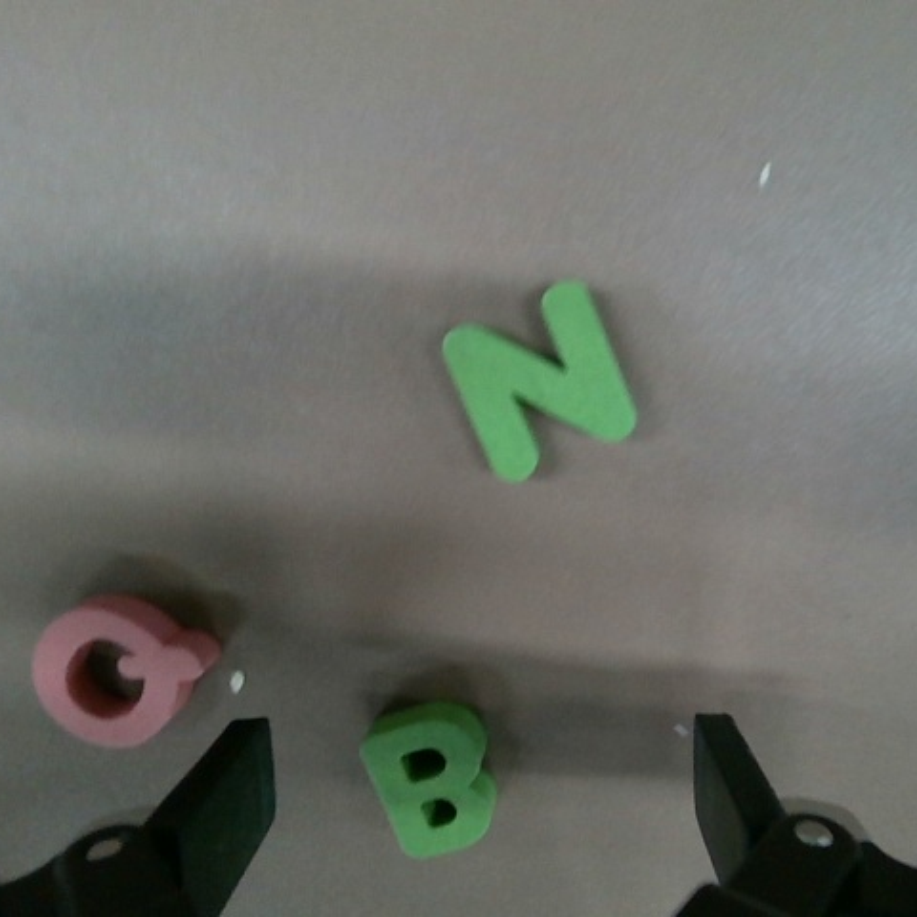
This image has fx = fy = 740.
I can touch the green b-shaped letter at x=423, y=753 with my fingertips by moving 1.3cm to the left, 0.3cm down and 0.5cm back.
